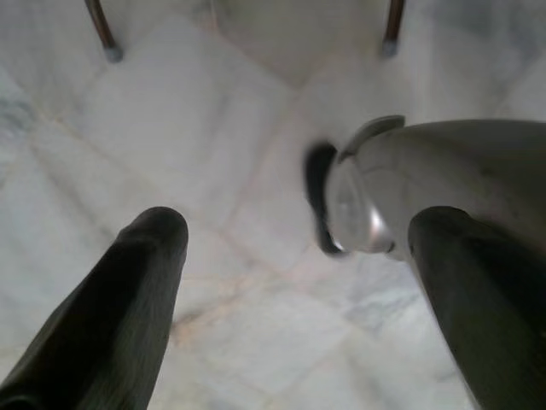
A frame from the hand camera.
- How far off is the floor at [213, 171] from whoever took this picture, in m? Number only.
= 0.563
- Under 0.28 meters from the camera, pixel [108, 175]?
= Nope
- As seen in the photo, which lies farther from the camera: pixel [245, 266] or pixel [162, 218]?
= pixel [245, 266]
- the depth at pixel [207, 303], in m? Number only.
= 0.606
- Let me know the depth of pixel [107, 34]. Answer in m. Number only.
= 0.495
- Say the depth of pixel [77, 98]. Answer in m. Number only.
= 0.553
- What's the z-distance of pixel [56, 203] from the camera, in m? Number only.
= 0.592
